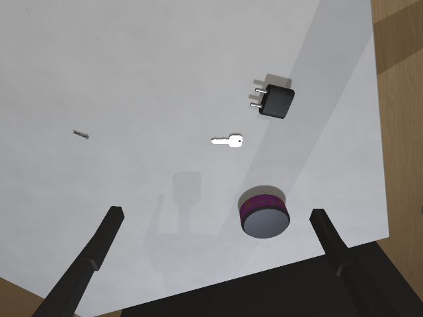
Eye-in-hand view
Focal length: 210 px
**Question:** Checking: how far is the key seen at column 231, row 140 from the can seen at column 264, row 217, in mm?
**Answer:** They're about 144 mm apart.

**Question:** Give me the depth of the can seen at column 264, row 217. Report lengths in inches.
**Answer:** Depth: 13.7 in.

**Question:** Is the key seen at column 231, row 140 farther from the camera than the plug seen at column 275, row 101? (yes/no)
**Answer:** Yes.

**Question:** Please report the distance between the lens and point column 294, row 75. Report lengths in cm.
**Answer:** Around 25.9 cm.

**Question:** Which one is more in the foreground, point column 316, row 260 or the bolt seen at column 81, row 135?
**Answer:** The bolt seen at column 81, row 135 is nearer the lens.

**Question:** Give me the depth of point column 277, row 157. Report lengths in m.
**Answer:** Depth: 0.325 m.

